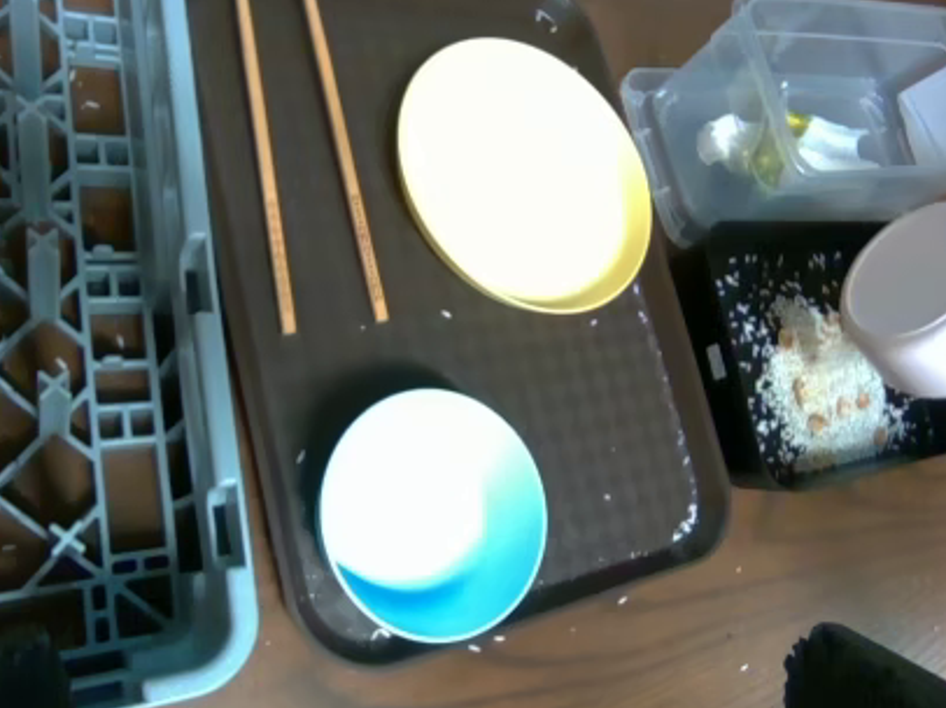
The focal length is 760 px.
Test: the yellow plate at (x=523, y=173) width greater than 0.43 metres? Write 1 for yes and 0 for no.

0

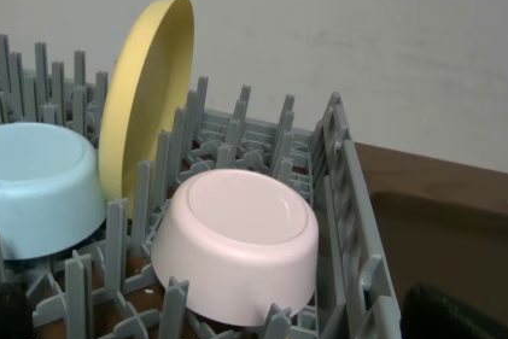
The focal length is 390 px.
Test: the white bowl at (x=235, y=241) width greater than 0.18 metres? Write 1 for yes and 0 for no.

0

